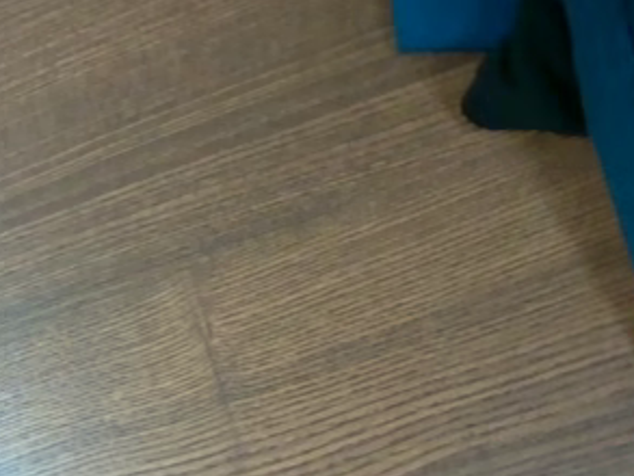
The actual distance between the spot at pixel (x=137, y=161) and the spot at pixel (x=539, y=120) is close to 6 inches.
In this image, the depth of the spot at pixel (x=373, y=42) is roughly 12 inches.
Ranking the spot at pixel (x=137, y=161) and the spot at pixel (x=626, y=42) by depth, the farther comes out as the spot at pixel (x=137, y=161).
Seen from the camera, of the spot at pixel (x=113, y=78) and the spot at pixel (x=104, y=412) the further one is the spot at pixel (x=113, y=78).
